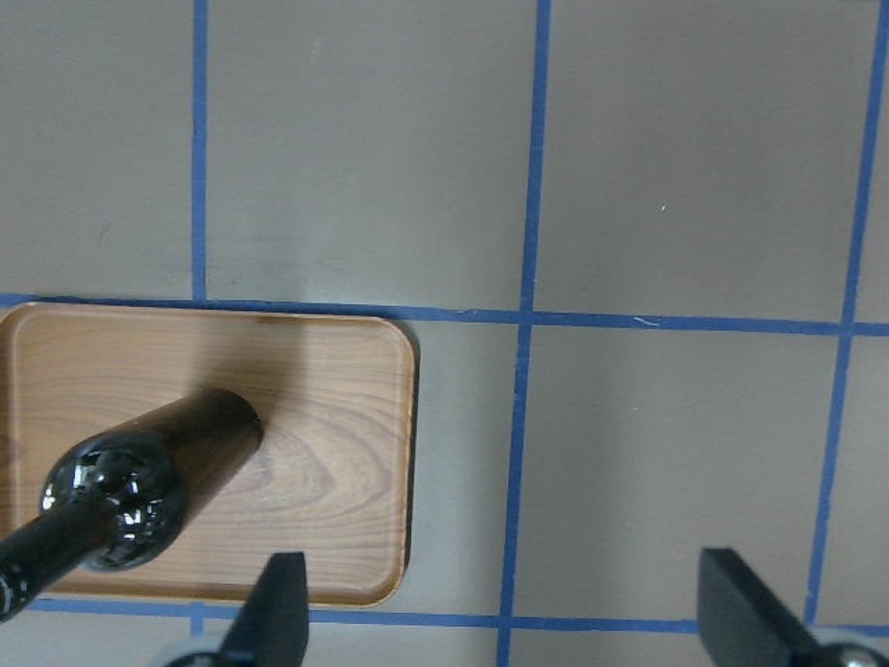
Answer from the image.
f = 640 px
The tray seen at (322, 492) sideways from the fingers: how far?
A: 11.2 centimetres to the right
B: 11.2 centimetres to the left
B
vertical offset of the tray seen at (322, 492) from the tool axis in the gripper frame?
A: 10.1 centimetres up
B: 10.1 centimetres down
B
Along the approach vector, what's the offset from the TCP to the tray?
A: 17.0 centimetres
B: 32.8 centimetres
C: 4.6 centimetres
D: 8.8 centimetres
B
